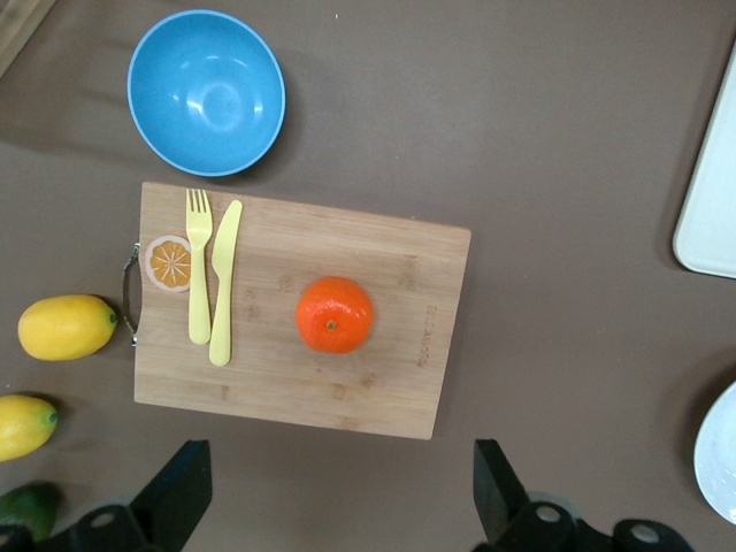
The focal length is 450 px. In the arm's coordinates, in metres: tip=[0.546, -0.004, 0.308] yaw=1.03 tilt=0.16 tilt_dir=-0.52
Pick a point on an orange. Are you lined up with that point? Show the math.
Orange: pixel (336, 307)
Spot straight below the gripper: (360, 270)
Offset right in the image ≈ -0.021 m
Offset up in the image ≈ -0.021 m
Image right, in the arm's axes = (cos(yaw), sin(yaw)) = (cos(1.03), sin(1.03)) = (0.515, 0.857)
Image up, in the arm's axes = (-sin(yaw), cos(yaw)) = (-0.857, 0.515)
Move = offset right × image right + offset up × image up = -0.021 × (0.515, 0.857) + (-0.021) × (-0.857, 0.515) = (0.007, -0.029) m
Goal = tip + move = (0.546, -0.004) + (0.007, -0.029) = (0.553, -0.033) m
Distance to move = √(0.007² + (-0.029)²) = 0.030 m
Lined up (within 0.02 m)? 0.030 ≥ 0.02, so no
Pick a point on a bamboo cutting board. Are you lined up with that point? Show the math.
Bamboo cutting board: pixel (382, 388)
Spot straight below the gripper: (360, 270)
Offset right in the image ≈ 0.021 m
Offset up in the image ≈ -0.130 m
Image right, in the arm's axes = (cos(yaw), sin(yaw)) = (cos(1.03), sin(1.03)) = (0.515, 0.857)
Image up, in the arm's axes = (-sin(yaw), cos(yaw)) = (-0.857, 0.515)
Move = offset right × image right + offset up × image up = 0.021 × (0.515, 0.857) + (-0.130) × (-0.857, 0.515) = (0.122, -0.049) m
Goal = tip + move = (0.546, -0.004) + (0.122, -0.049) = (0.668, -0.053) m
Distance to move = √(0.122² + (-0.049)²) = 0.131 m
Lined up (within 0.02 m)? 0.131 ≥ 0.02, so no
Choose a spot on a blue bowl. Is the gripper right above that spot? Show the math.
Blue bowl: pixel (205, 81)
Spot straight below the gripper: (360, 270)
Offset right in the image ≈ -0.138 m
Offset up in the image ≈ 0.184 m
Image right, in the arm's axes = (cos(yaw), sin(yaw)) = (cos(1.03), sin(1.03)) = (0.515, 0.857)
Image up, in the arm's axes = (-sin(yaw), cos(yaw)) = (-0.857, 0.515)
Move = offset right × image right + offset up × image up = -0.138 × (0.515, 0.857) + 0.184 × (-0.857, 0.515) = (-0.229, -0.024) m
Goal = tip + move = (0.546, -0.004) + (-0.229, -0.024) = (0.317, -0.028) m
Distance to move = √((-0.229)² + (-0.024)²) = 0.230 m
Lined up (within 0.02 m)? 0.230 ≥ 0.02, so no
